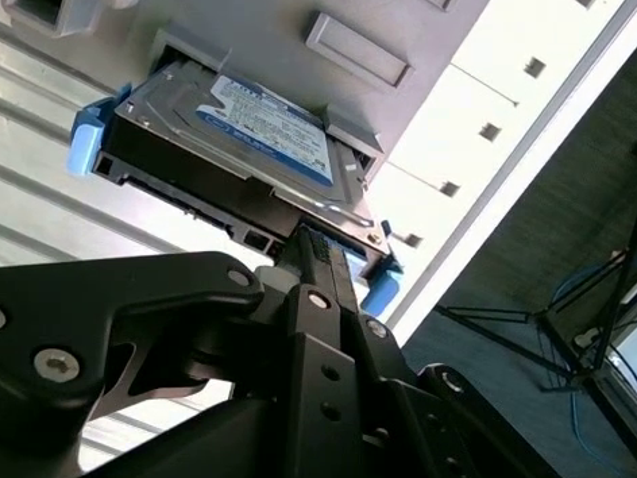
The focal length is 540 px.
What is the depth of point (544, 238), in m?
1.217
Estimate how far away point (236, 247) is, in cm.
35.3
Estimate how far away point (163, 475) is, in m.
0.068
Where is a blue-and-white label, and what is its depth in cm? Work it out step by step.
Pixel: (254, 114)
Endpoints: (213, 93), (328, 156)
Apparent size = sqrt((328 - 213)^2 + (156 - 93)^2) = 131 px
Physical size: about 5.7 cm
Depth = focal length * physical size / apparent size = 540 * 5.7 / 131 = 23.5 cm
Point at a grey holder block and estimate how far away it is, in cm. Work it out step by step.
Pixel: (340, 45)
Endpoints: (312, 27), (402, 80)
Apparent size = sqrt((402 - 312)^2 + (80 - 27)^2) = 104 px
Physical size: about 5.5 cm
Depth = focal length * physical size / apparent size = 540 * 5.5 / 104 = 28.6 cm
